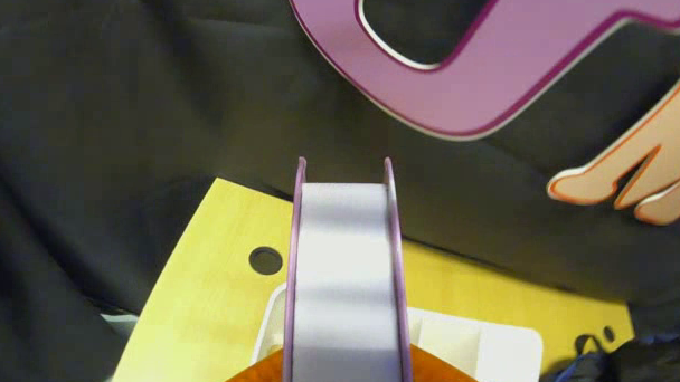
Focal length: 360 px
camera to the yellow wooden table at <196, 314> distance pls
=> About 47.8 cm from the camera.
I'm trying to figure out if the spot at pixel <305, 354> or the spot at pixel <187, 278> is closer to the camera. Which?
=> Closer: the spot at pixel <305, 354>
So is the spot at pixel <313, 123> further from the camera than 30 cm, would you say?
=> Yes
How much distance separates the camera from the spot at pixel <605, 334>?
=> Maybe 63.1 cm.
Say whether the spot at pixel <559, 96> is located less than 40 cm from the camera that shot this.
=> Yes
